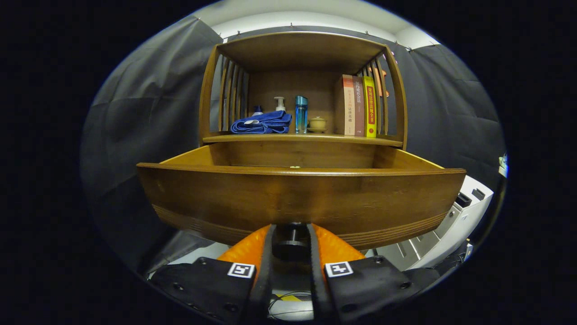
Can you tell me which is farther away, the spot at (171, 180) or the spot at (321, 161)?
The spot at (321, 161).

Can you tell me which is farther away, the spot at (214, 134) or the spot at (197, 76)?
The spot at (197, 76).

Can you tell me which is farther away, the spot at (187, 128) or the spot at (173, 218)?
The spot at (187, 128).

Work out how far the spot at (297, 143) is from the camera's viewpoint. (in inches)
Approximately 16.8 inches.

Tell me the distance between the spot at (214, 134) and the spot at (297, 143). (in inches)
Approximately 10.6 inches.

